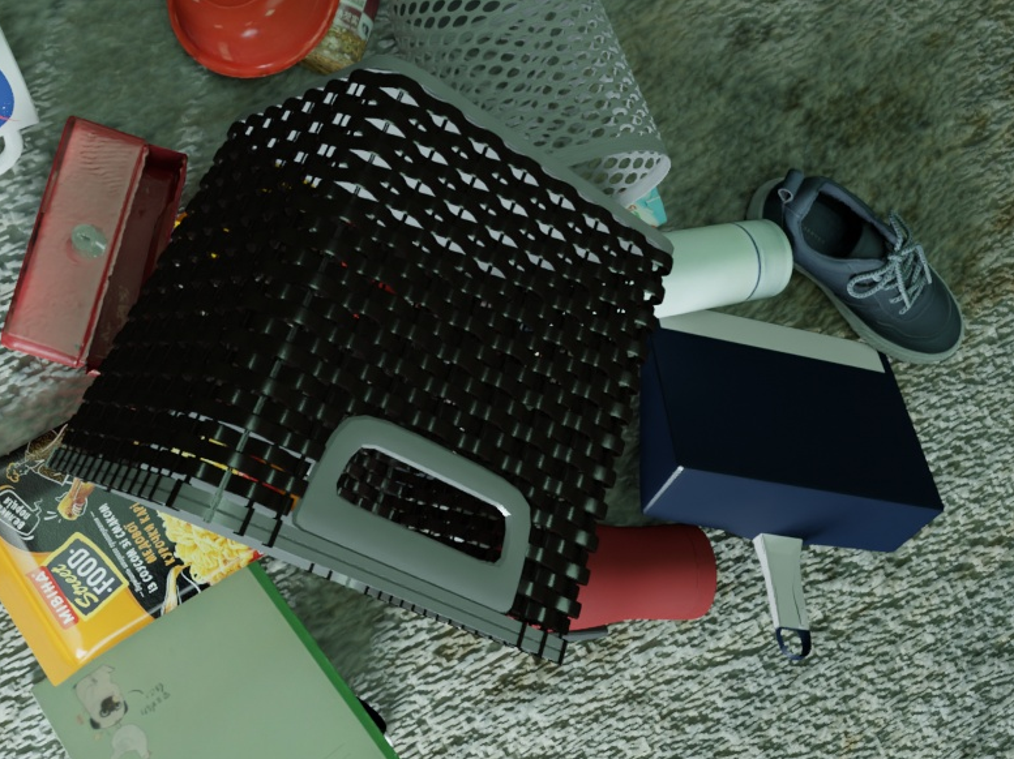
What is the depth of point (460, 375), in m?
0.86
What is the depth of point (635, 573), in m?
0.89
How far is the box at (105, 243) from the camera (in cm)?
79.7
